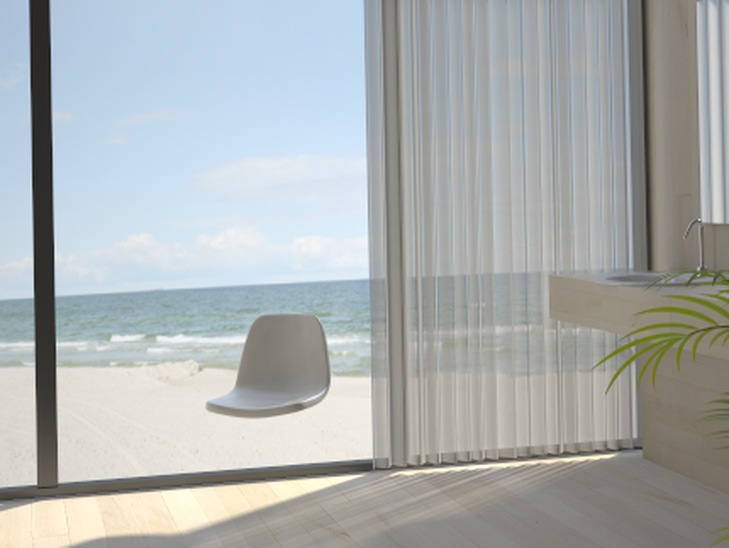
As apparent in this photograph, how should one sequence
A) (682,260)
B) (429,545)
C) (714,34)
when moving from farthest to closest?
(682,260) → (714,34) → (429,545)

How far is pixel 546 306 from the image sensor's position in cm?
620

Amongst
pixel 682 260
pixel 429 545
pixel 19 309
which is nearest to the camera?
pixel 429 545

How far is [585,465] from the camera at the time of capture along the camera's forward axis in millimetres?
6097

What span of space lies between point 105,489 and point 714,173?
8.61 feet

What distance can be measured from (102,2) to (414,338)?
1075 cm

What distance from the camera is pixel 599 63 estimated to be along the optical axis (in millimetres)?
6205

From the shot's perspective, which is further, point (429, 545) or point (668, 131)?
point (668, 131)

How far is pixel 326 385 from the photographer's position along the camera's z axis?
5.63 metres

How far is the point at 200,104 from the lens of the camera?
1610 cm

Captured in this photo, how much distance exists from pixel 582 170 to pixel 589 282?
2.32ft

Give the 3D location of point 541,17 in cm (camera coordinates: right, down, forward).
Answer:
(73, -106, 612)

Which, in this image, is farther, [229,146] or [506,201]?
[229,146]

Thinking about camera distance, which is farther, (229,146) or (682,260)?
(229,146)

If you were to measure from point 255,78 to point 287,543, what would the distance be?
11599mm

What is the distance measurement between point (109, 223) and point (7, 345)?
160 centimetres

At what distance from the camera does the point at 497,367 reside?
6.17 meters

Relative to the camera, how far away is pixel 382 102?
5.96m

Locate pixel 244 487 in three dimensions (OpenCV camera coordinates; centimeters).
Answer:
(-45, 82, 593)

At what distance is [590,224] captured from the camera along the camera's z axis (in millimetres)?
6226

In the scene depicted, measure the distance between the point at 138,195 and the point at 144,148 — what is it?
504 millimetres

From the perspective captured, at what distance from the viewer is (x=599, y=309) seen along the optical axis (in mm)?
5539

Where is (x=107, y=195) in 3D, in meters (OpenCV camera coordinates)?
(-2.67, -0.83, 16.02)
